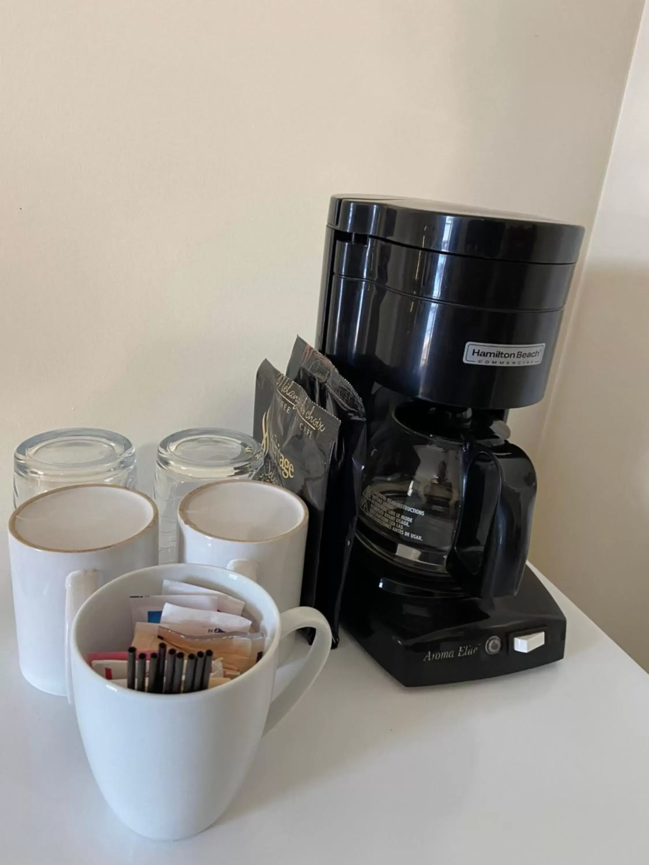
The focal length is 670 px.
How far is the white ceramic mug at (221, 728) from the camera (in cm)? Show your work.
Edge pixels: (191, 564), (191, 837)
Actual size ≈ 16.1 cm
Size in the image = 837 − 564 = 273 px
Depth = focal length × actual size ÷ size in the image = 670 × 16.1 ÷ 273 = 39.5 cm
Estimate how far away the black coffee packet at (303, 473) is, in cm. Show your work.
Edge pixels: (299, 385), (299, 604)
Actual size ≈ 19.3 cm
Size in the image = 604 − 385 = 219 px
Depth = focal length × actual size ÷ size in the image = 670 × 19.3 ÷ 219 = 59.0 cm
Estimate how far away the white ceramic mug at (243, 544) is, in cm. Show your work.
Edge pixels: (178, 545), (306, 545)
Actual size ≈ 10.4 cm
Size in the image = 306 − 178 = 128 px
Depth = focal length × actual size ÷ size in the image = 670 × 10.4 ÷ 128 = 54.4 cm
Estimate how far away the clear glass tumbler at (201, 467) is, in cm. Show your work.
Edge pixels: (261, 448), (159, 561)
Actual size ≈ 15.7 cm
Size in the image = √((261 − 159)² + (561 − 448)²) = 152 px
Depth = focal length × actual size ÷ size in the image = 670 × 15.7 ÷ 152 = 69.2 cm
